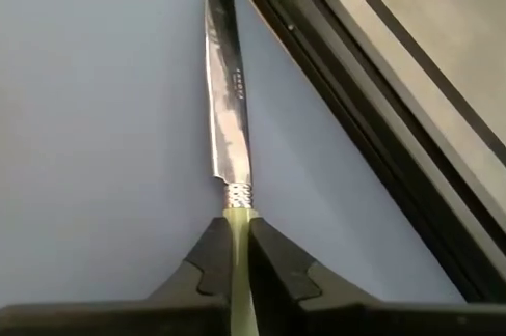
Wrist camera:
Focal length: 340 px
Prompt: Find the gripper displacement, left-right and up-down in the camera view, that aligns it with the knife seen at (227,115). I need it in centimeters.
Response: 0.2cm to the left / 3.7cm up

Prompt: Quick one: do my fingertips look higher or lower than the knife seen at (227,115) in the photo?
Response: Lower

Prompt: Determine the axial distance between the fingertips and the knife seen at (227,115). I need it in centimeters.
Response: Around 2.2cm

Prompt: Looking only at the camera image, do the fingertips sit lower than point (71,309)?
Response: No

